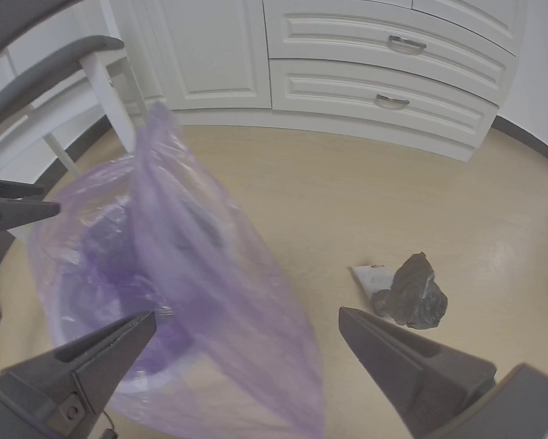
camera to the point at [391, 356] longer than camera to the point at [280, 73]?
No.
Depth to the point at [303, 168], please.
60.2 centimeters.
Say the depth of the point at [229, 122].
76.4 centimeters.
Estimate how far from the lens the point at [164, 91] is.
65.5 centimeters.
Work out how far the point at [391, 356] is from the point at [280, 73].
71.4 centimeters.
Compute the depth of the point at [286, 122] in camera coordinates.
71.7 centimeters.
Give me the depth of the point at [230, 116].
73.8 centimeters.
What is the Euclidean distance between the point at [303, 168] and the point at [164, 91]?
65.0 centimeters.
